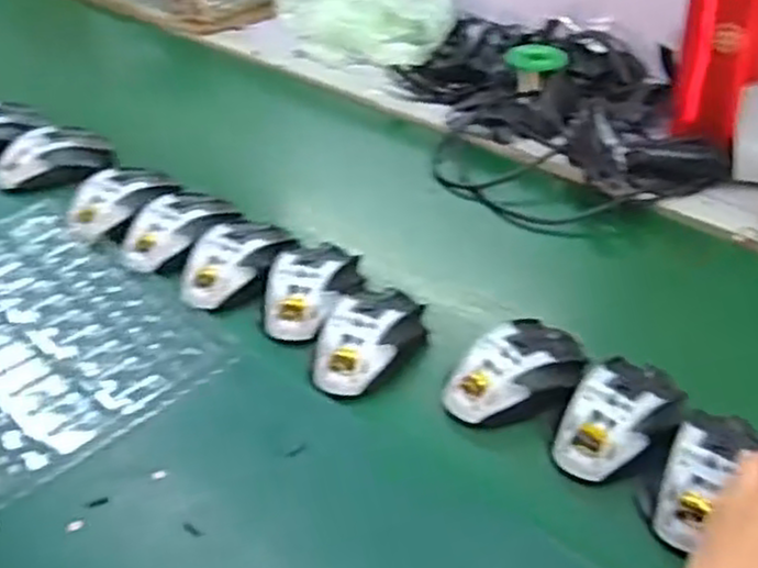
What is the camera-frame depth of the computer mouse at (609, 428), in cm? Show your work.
Edges: (555, 465), (663, 371)
Actual span parallel to the image plane ≈ 10.2 cm
Span in pixels = √((663 - 555)² + (465 - 371)²) = 143 px
Focal length ≈ 790 px
Distance from the camera = focal length × actual span / span in pixels = 790 × 10.2 / 143 = 56.3 cm
